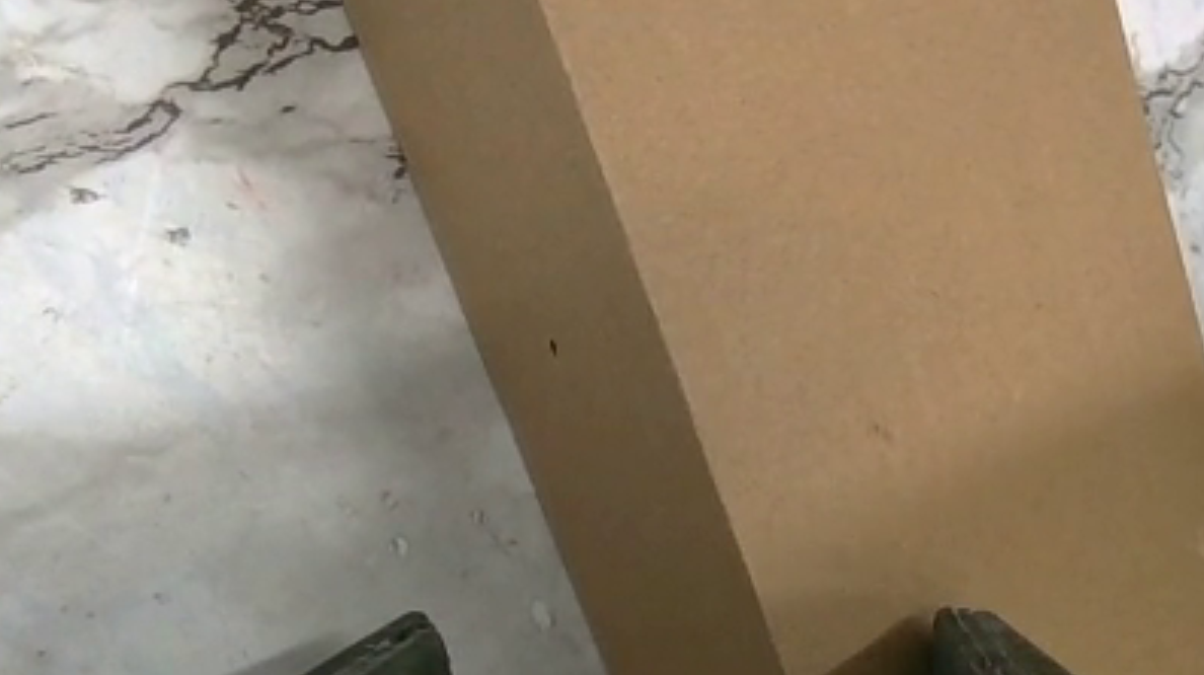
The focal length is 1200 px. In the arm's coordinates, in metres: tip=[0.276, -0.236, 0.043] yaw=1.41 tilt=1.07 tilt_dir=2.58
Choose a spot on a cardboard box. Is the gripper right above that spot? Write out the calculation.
Cardboard box: pixel (743, 41)
Where the gripper would land: (686, 638)
Offset right in the image ≈ -0.005 m (as if seen from straight overhead; perspective puts the point's pixel right of the landing spot)
Offset up in the image ≈ 0.068 m
Image right, in the arm's axes = (cos(yaw), sin(yaw)) = (cos(1.41), sin(1.41)) = (0.160, 0.987)
Image up, in the arm's axes = (-sin(yaw), cos(yaw)) = (-0.987, 0.160)
Move = offset right × image right + offset up × image up = -0.005 × (0.160, 0.987) + 0.068 × (-0.987, 0.160) = (-0.068, 0.006) m
New position = tip + move = (0.276, -0.236) + (-0.068, 0.006) = (0.208, -0.230) m
Length of the move = √((-0.068)² + 0.006²) = 0.068 m
Lined up (within 0.02 m)? 0.068 ≥ 0.02, so no
